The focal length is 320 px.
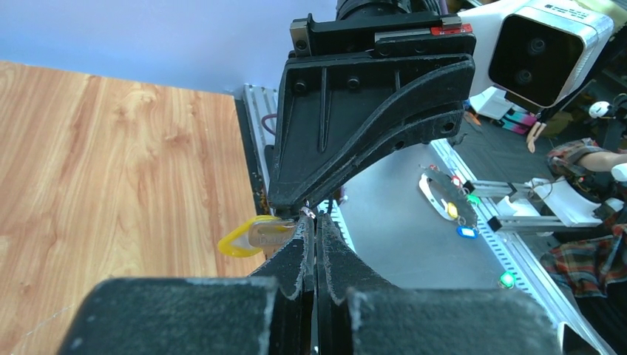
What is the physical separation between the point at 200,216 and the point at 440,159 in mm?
639

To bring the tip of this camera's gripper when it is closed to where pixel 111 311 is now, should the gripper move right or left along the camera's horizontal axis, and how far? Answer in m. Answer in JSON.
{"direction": "left", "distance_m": 0.020}

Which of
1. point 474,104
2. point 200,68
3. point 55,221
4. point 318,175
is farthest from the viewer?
point 474,104

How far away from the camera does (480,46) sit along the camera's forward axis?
7.02 inches

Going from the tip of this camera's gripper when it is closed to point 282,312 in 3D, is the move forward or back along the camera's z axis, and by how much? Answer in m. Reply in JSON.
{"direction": "back", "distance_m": 0.112}

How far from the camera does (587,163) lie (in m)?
0.793

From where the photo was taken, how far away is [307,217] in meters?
0.134

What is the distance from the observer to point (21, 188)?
15.57 inches

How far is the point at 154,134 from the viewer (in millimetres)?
536

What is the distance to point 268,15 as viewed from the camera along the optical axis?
64.3 cm

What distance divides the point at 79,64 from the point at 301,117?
25.79 inches

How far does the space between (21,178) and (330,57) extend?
17.88 inches

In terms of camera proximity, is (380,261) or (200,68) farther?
(200,68)

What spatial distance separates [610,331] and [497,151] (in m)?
2.758

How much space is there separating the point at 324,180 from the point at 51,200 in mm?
420

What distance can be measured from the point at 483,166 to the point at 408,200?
100.18 inches

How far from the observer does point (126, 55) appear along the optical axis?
0.622 metres

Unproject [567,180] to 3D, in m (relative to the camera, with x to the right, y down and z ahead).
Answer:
(0.661, -0.001, 0.842)

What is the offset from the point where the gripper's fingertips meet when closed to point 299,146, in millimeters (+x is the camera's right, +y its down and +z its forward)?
(-9, -35, 13)

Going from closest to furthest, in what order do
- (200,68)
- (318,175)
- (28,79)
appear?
(318,175)
(28,79)
(200,68)

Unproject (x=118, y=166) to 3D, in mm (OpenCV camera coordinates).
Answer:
(-297, -21, 469)

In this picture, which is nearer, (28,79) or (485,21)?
(485,21)

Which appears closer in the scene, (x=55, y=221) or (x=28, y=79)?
(x=55, y=221)

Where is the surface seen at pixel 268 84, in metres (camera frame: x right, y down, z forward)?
(-0.122, -0.228, 0.761)

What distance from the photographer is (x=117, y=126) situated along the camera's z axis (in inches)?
20.45

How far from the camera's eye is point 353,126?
0.536 feet

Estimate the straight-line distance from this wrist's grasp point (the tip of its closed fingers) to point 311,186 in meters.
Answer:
0.015
